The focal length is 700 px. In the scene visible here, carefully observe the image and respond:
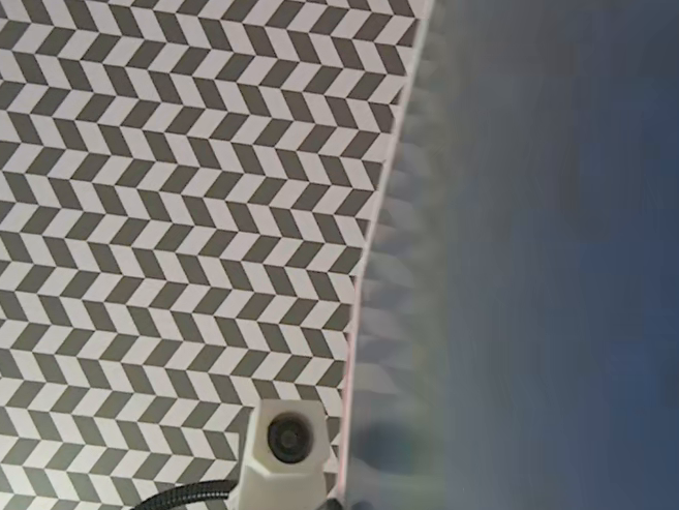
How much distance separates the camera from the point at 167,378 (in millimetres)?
650

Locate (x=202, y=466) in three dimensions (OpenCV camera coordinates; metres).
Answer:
(-0.125, 0.180, 0.662)

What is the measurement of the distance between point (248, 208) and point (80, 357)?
7.84 inches

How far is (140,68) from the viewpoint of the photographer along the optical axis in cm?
61.6

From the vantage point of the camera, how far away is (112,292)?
641mm

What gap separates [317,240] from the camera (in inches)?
25.21

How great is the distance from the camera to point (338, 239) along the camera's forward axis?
2.099 feet

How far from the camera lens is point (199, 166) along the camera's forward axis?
629 millimetres

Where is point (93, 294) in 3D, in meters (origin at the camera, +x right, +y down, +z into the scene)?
(-0.221, 0.031, 0.641)

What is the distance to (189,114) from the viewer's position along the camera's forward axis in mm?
623

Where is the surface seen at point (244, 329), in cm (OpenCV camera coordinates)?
(-8.5, 6.2, 64.8)

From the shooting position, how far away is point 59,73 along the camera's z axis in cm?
61.5

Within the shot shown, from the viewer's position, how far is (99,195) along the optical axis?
0.630 m

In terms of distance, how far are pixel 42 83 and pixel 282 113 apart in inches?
8.38
